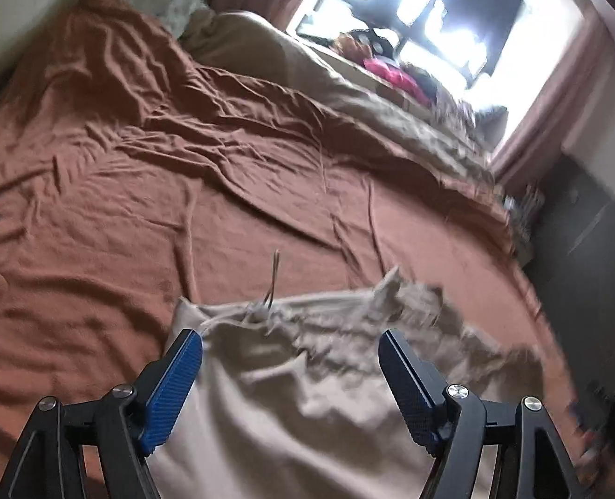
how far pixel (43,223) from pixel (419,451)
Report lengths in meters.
Roughly 0.479m.
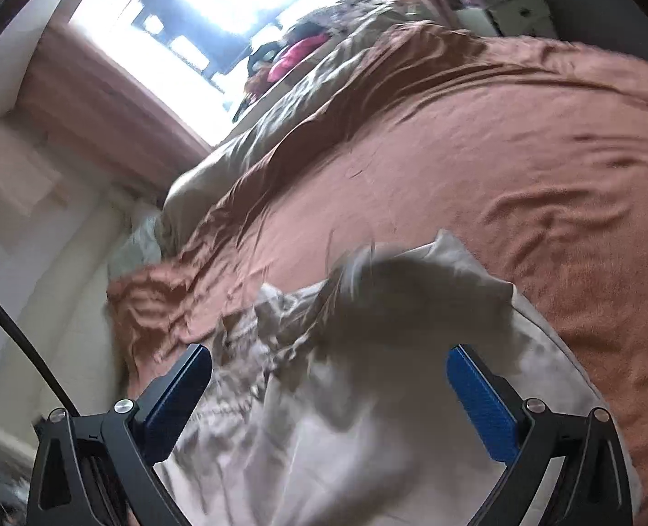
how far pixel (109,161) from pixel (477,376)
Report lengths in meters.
Roughly 1.980m.
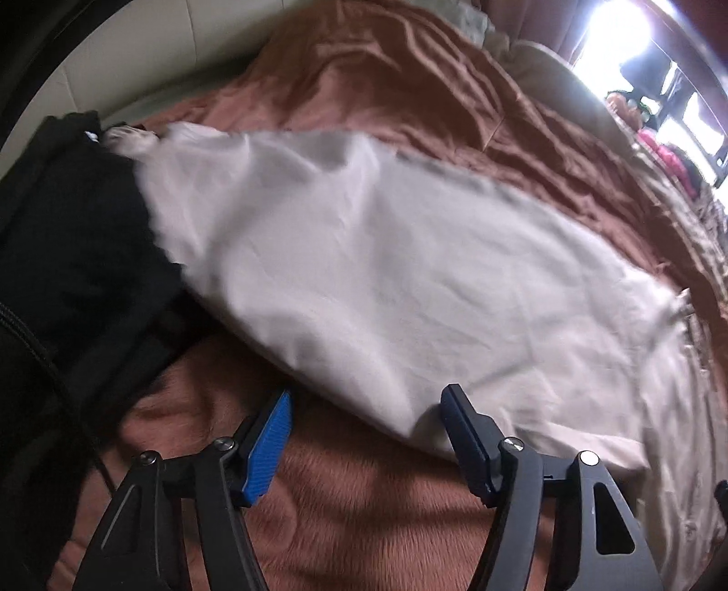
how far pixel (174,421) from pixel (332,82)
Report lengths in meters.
Roughly 0.379m.
